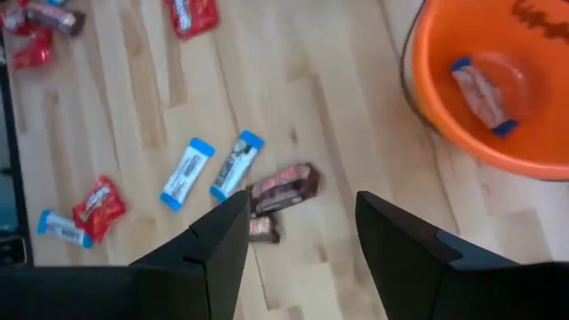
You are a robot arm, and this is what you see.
1. lateral/vertical alignment correction for the red packet at column 98, row 212
A. left 26.5cm / up 15.2cm
B. left 26.5cm / down 15.2cm
C. right 26.5cm / down 15.2cm
D. right 26.5cm / up 15.2cm
B. left 26.5cm / down 15.2cm
2. remaining end effector advance to the red packet at column 98, row 212?
A. 11.3cm
B. 24.6cm
B. 24.6cm
